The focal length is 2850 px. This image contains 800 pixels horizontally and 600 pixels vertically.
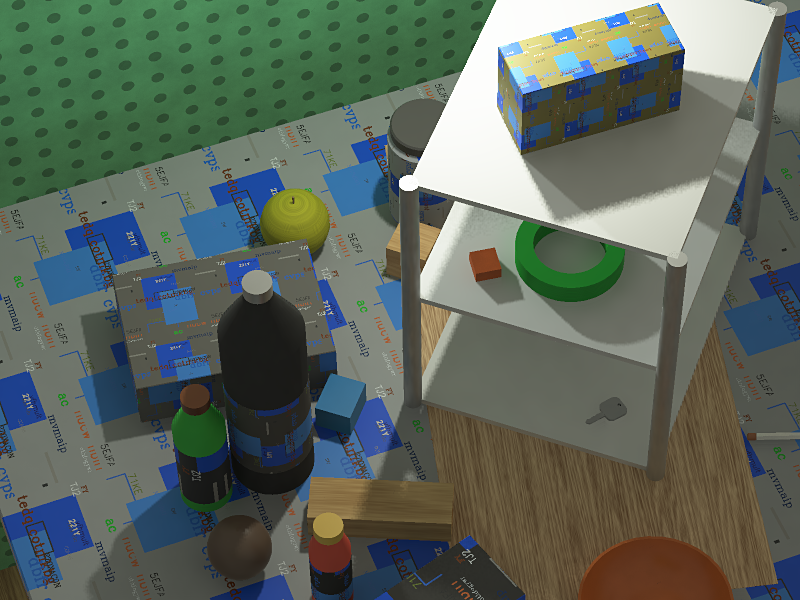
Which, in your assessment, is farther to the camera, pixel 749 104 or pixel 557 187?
pixel 749 104

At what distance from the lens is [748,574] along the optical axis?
292.9cm

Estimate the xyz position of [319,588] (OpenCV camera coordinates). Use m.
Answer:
(-0.081, 0.291, 2.875)

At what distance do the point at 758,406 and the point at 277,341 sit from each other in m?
0.57

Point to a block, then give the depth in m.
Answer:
[485, 264], 2.920 m

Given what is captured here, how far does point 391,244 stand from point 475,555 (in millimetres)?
417

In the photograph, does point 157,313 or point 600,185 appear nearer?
point 600,185

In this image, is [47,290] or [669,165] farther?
[47,290]

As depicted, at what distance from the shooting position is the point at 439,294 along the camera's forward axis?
2915 millimetres

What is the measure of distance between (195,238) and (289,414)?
382 mm

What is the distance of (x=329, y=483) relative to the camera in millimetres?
2963

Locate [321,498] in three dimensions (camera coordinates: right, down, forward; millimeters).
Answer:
(-81, 205, 2952)

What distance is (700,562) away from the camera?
2904mm

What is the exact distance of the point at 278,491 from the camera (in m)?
2.99

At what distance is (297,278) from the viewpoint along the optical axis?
3.09 m

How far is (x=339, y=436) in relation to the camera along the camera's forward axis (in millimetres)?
3040

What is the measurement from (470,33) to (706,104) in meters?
0.66

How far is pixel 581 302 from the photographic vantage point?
2.91 metres
